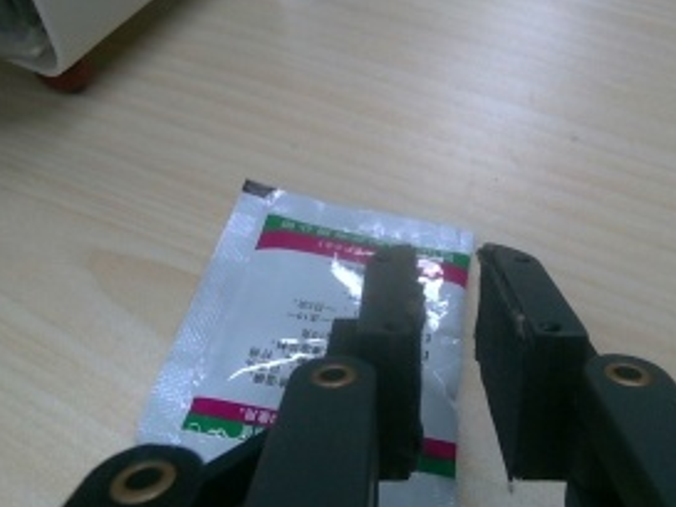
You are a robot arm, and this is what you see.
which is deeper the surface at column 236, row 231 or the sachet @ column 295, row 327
Looks like the surface at column 236, row 231.
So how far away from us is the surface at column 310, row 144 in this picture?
I'd estimate 18.4 cm.
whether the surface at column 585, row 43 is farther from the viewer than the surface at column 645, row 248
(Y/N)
Y
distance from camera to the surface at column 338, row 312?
It's 13.3 cm away.
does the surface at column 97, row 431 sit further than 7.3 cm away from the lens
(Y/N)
Y
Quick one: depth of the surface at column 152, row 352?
It's about 13.7 cm away.
